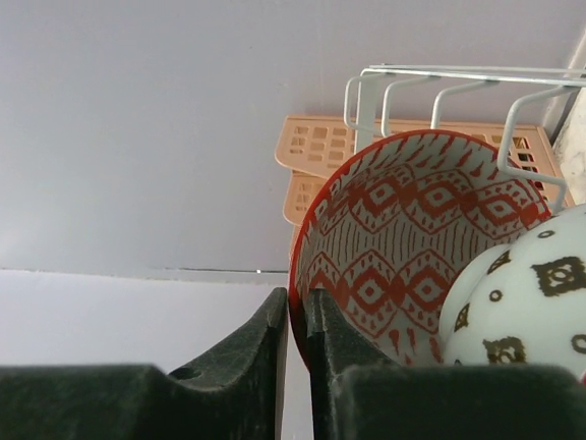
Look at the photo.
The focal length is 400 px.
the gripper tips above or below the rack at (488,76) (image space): below
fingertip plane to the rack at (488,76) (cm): 8.5
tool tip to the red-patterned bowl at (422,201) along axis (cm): 5.4
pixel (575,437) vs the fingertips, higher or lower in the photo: lower
